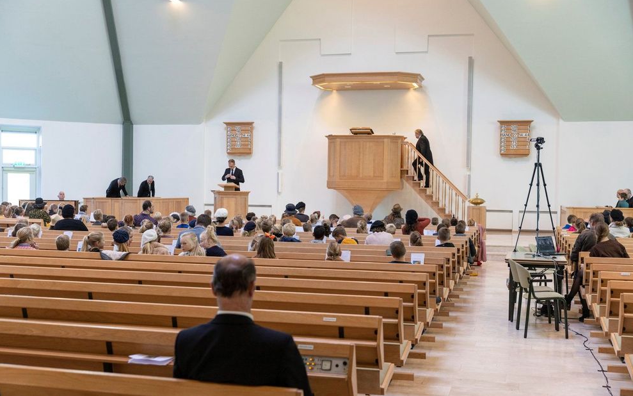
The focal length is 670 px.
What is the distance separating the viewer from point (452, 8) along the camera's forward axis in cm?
1452

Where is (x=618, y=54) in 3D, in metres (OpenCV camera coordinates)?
(5.54, -2.63, 12.27)

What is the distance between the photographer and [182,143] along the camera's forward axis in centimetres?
1598

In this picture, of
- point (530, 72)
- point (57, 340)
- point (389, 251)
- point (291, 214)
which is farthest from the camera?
point (530, 72)

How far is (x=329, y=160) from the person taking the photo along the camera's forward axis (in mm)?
14039

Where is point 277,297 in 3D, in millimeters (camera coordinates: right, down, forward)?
(-222, 565, 3799)

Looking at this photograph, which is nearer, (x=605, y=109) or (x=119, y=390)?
(x=119, y=390)

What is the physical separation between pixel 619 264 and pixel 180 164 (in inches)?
463

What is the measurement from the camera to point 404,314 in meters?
4.25

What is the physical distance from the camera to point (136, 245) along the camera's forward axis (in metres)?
7.46

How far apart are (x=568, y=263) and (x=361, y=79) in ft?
22.8

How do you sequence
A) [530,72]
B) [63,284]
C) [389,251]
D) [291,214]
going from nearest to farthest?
[63,284] < [389,251] < [291,214] < [530,72]

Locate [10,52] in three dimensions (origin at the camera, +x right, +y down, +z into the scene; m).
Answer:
(-6.27, -2.98, 13.68)

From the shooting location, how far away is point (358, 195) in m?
14.2

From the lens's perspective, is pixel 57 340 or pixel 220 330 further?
pixel 57 340

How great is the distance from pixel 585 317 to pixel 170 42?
408 inches

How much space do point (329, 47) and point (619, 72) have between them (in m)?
6.10

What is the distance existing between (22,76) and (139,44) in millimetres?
2591

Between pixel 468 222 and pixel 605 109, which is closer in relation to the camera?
pixel 468 222

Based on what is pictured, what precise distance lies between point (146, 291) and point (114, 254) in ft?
5.78

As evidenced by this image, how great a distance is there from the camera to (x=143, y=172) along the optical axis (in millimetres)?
16083

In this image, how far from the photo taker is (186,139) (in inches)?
629

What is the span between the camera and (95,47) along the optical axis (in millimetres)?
14167
